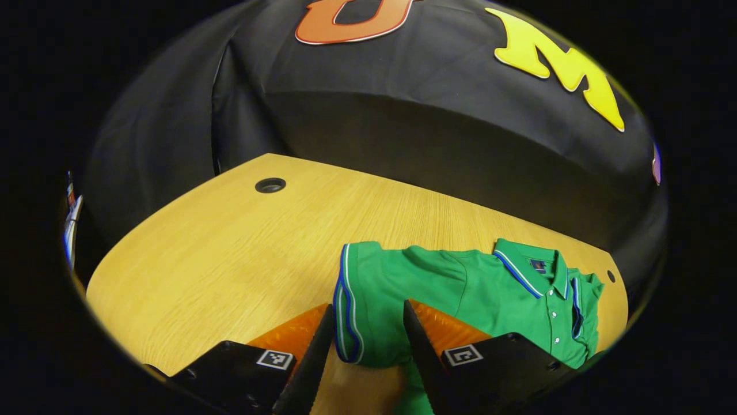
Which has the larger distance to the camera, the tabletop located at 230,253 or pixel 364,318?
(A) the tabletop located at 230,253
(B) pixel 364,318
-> (A)
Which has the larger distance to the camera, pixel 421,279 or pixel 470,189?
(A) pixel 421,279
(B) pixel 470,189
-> (B)
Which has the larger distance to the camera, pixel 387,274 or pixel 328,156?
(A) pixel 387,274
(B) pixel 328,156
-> (B)
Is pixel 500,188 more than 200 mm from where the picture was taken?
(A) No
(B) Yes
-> (B)
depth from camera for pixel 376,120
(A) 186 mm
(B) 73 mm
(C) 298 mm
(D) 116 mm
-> (C)
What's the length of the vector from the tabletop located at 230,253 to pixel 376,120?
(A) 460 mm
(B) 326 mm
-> (B)
